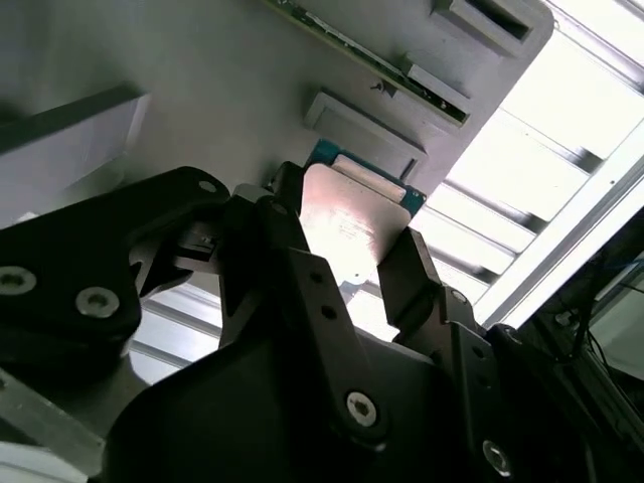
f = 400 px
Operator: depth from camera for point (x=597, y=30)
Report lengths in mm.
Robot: About 169 millimetres.
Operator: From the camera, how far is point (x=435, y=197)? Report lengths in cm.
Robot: About 21.0 centimetres.
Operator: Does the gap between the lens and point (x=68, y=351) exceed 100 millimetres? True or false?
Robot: False.
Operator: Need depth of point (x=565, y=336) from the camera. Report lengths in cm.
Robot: About 102.6 centimetres.
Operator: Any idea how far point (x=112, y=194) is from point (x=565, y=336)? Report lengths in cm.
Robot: About 118.8 centimetres.
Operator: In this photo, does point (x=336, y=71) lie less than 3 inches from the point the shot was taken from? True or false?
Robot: False.
